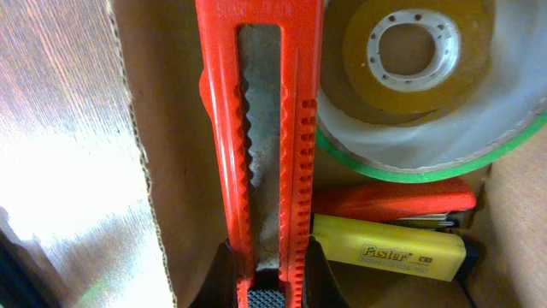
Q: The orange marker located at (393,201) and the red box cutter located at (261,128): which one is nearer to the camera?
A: the red box cutter
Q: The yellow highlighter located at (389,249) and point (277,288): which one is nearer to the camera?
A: point (277,288)
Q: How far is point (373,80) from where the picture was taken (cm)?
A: 14 centimeters
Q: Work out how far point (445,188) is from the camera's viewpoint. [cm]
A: 15 centimeters
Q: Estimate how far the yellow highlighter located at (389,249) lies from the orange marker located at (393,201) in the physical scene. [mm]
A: 25 millimeters
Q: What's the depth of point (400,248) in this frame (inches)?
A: 6 inches
